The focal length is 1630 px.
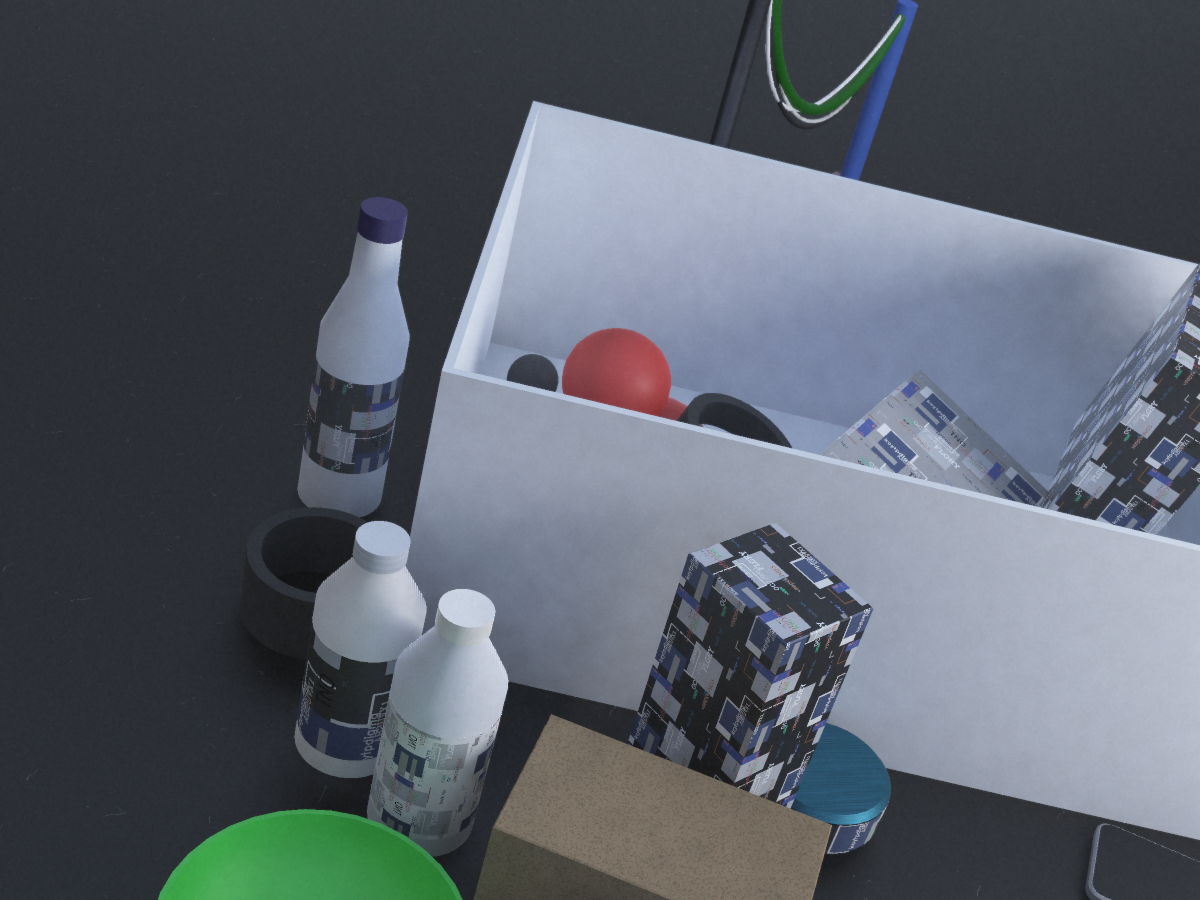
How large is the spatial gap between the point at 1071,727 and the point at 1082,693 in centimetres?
2.9

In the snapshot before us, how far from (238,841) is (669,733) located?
0.24m

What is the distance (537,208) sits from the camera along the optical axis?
1.29m

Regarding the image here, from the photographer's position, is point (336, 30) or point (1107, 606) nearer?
point (1107, 606)

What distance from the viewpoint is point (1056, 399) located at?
1.35m

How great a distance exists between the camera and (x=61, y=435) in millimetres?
1150

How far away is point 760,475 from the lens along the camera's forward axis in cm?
93.9

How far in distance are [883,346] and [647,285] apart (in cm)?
20.0

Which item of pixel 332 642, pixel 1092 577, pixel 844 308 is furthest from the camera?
pixel 844 308

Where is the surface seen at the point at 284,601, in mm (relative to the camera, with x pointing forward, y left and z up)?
(1000, 194, -93)

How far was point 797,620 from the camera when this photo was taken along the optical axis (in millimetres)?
852

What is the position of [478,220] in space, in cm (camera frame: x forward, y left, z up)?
(154.3, 11.5, 21.8)

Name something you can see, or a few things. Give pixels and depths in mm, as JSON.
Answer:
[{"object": "ball", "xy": [534, 372], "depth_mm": 1230}, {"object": "bottle", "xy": [357, 652], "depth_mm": 895}]

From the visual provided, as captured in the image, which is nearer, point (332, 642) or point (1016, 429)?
point (332, 642)

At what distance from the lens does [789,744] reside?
0.91 m

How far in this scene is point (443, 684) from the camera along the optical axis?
85.2 centimetres

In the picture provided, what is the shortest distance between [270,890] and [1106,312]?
2.627 ft

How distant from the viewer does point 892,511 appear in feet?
3.10
